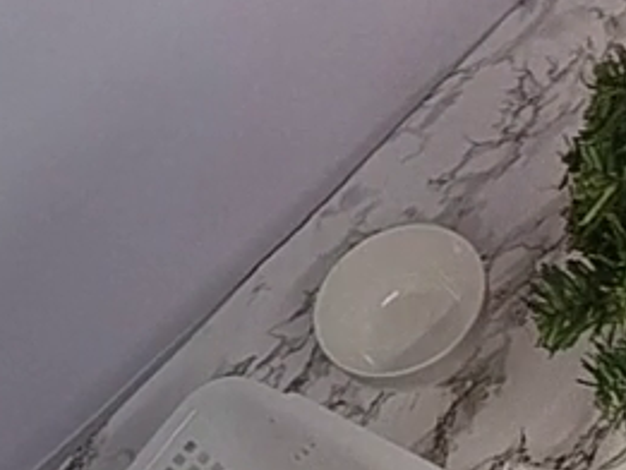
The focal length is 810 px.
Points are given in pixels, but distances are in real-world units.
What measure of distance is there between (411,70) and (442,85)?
3.6 centimetres

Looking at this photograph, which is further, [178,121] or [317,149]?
[317,149]

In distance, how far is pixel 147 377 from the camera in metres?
0.675

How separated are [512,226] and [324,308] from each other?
0.541 ft

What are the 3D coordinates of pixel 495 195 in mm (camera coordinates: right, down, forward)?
(145, -32, 636)

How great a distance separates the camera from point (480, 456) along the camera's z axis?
505 mm

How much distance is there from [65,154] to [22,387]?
199 millimetres

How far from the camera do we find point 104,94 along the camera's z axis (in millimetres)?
553

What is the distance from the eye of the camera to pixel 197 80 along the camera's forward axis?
594mm

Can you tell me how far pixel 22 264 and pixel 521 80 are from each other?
1.486 feet

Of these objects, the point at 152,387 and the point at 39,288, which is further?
the point at 152,387

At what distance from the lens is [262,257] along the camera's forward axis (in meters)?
0.708

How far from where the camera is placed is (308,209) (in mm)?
717

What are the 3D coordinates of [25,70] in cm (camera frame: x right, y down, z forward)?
(-19.0, -11.2, 50.9)

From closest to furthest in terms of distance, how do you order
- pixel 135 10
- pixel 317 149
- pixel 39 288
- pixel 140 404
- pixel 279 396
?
1. pixel 279 396
2. pixel 135 10
3. pixel 39 288
4. pixel 140 404
5. pixel 317 149

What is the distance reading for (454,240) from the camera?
0.543 metres

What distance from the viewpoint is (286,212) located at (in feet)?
2.310

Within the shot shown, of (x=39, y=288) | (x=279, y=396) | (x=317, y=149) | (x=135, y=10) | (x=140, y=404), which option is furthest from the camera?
(x=317, y=149)

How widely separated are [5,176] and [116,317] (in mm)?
164

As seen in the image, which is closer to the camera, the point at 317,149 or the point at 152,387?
the point at 152,387

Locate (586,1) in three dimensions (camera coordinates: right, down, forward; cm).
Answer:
(26.9, -22.3, 73.6)

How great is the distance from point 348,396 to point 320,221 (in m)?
0.176

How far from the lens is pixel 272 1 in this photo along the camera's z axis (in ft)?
1.986
